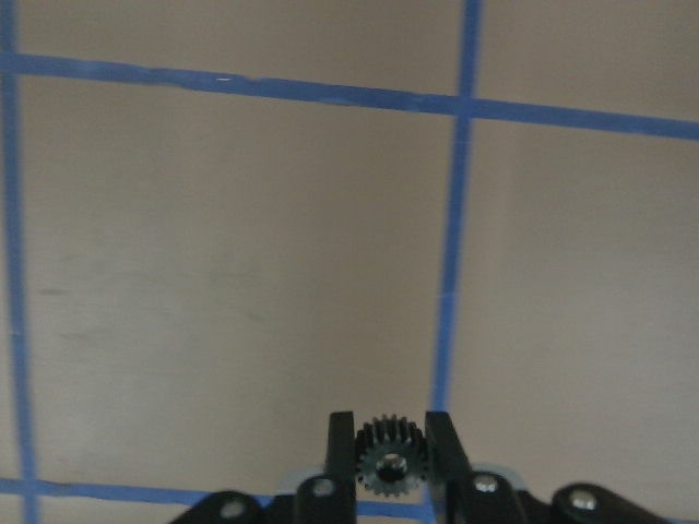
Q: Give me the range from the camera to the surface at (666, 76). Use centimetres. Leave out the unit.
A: 26.7
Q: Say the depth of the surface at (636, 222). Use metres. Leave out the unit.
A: 0.281
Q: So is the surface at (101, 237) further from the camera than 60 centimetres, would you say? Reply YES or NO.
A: NO
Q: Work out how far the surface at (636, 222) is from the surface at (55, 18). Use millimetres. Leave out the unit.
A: 326
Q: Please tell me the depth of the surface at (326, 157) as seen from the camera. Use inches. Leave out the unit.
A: 10.6
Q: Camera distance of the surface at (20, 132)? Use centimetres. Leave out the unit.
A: 26.2
